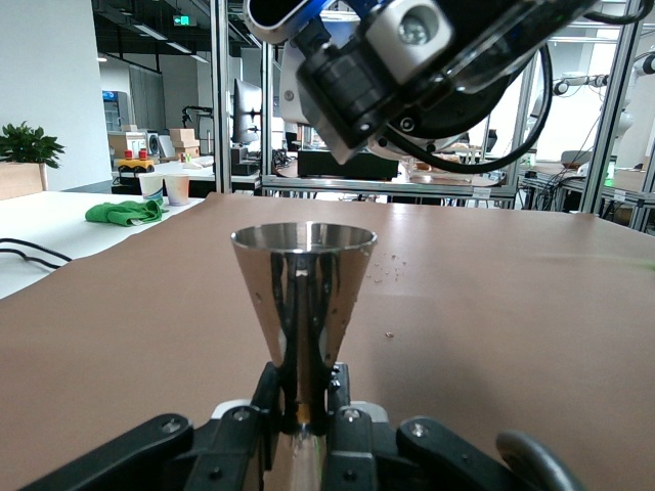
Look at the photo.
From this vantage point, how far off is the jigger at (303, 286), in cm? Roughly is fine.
12 centimeters.
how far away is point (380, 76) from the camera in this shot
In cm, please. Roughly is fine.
20 centimeters.
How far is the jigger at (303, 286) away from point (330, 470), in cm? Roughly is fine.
5 centimeters.
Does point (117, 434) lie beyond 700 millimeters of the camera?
No.
